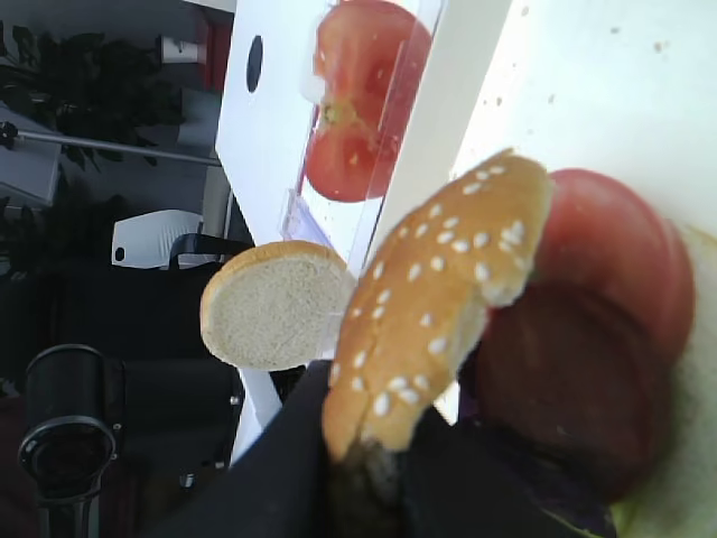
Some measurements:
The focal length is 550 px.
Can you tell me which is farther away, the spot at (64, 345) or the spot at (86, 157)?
the spot at (86, 157)
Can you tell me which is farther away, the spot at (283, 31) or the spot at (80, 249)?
the spot at (80, 249)
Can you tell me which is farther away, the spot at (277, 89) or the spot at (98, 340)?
the spot at (98, 340)
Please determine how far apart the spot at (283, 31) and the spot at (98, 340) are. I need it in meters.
1.44 m
